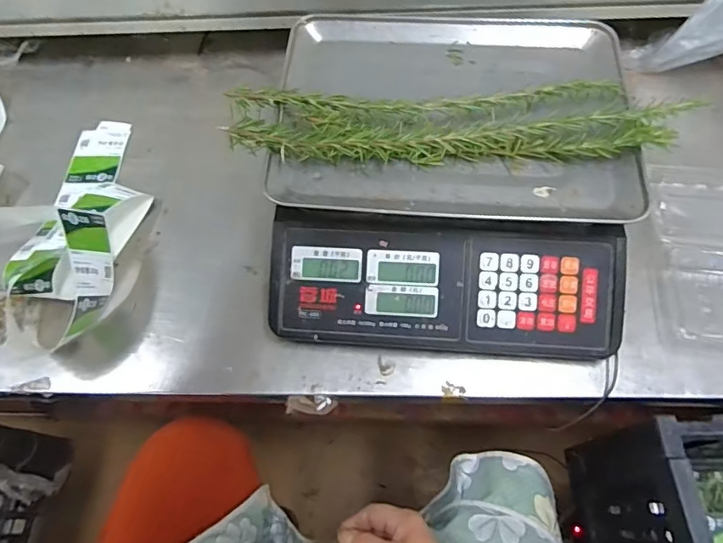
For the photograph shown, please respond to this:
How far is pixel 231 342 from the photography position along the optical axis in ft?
1.61

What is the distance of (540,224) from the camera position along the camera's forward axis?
17.29 inches

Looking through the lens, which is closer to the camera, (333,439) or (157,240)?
(157,240)

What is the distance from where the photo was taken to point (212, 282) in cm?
51.8

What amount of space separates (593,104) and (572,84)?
3.0cm

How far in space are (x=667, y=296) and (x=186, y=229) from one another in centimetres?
50.4

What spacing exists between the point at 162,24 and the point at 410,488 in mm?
855

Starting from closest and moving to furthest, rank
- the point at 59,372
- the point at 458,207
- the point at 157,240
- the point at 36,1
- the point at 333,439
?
the point at 458,207 < the point at 59,372 < the point at 157,240 < the point at 36,1 < the point at 333,439

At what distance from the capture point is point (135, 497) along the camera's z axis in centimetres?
50.5

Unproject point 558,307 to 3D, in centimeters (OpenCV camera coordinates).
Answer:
(17.5, 3.1, 44.4)

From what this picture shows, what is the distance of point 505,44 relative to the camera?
0.50m

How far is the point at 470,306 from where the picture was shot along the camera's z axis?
450 mm

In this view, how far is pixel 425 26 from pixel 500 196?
22.2cm

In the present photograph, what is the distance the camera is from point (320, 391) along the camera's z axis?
0.46 metres

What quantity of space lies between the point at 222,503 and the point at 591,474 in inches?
14.93

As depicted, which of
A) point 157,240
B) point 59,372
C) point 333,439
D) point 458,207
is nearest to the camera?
point 458,207

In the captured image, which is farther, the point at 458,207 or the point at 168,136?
the point at 168,136

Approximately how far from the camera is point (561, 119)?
433 mm

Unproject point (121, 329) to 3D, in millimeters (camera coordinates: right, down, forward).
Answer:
(-243, 58, 502)

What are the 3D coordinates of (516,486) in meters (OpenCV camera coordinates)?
(0.150, 0.208, 0.488)

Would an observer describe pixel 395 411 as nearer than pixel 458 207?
No

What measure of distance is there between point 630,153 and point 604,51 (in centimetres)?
12.4

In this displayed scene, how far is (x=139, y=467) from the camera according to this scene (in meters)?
0.53
